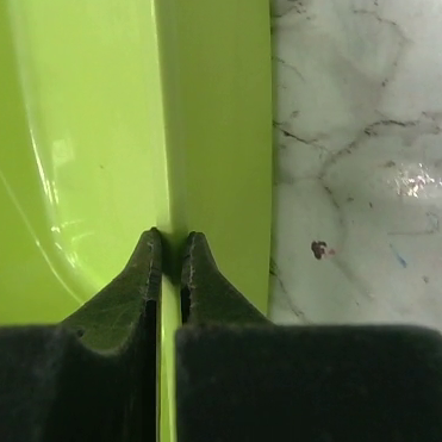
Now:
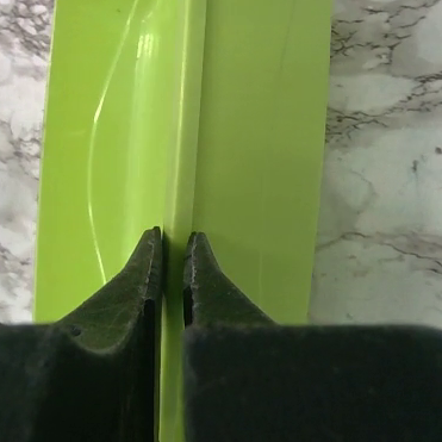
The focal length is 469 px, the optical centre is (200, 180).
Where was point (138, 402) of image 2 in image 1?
on the gripper
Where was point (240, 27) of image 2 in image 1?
out of view
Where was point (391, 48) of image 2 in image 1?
out of view
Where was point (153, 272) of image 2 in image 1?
on the gripper
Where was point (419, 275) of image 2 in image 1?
out of view
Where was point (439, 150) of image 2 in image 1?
out of view
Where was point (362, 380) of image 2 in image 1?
on the gripper
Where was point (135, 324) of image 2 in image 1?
on the gripper
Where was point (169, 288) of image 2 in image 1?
on the gripper
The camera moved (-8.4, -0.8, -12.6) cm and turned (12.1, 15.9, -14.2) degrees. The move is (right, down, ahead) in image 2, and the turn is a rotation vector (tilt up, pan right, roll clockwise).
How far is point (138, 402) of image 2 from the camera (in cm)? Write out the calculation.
Same point in image 1: it moves with the camera, so can't triangulate
Depth: about 6.1 cm
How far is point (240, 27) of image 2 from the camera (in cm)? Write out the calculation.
Same point in image 1: out of view, so can't triangulate
Depth: about 15.6 cm
